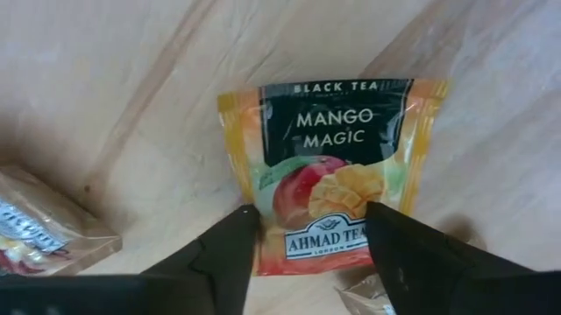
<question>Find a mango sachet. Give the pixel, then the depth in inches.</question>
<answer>(333,171), 4 inches</answer>
